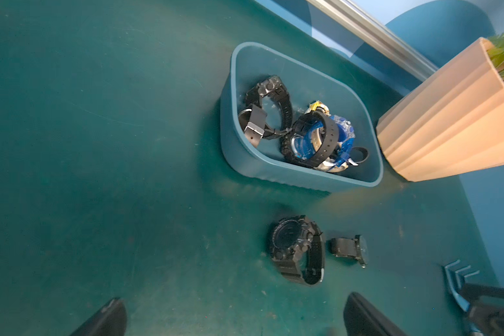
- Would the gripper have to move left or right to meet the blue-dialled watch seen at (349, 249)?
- right
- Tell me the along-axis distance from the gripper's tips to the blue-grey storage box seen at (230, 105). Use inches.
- approximately 7 inches
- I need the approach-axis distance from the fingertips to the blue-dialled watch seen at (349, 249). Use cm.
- approximately 15 centimetres
